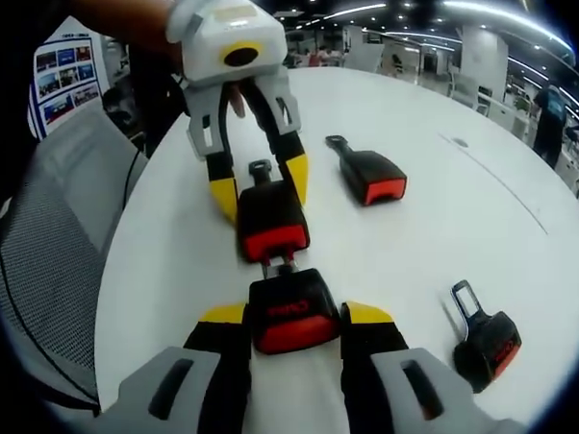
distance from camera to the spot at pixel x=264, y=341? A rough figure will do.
Roughly 0.10m
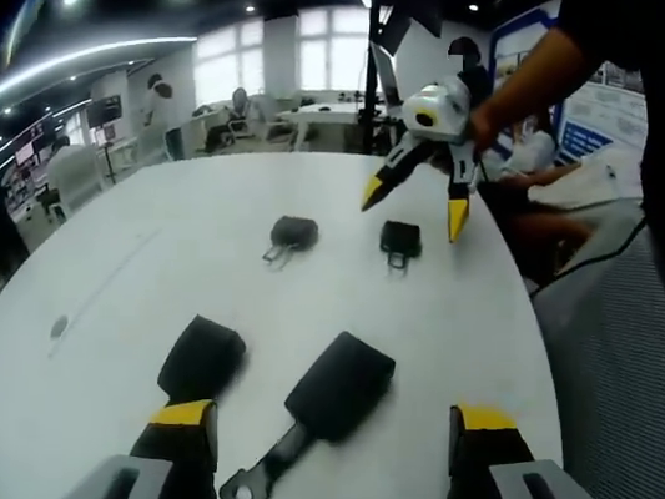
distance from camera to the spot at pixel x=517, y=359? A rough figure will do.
Roughly 0.19m
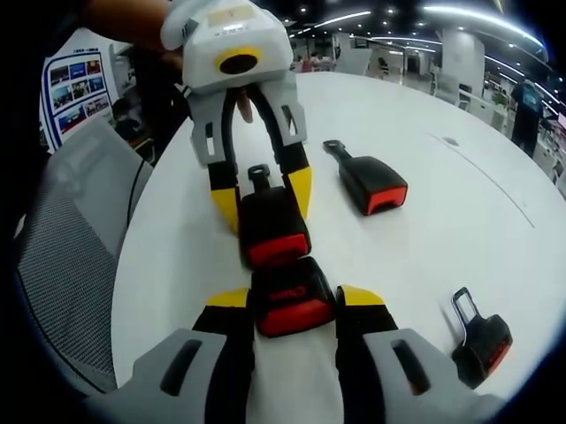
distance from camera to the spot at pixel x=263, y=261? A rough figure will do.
Roughly 0.12m
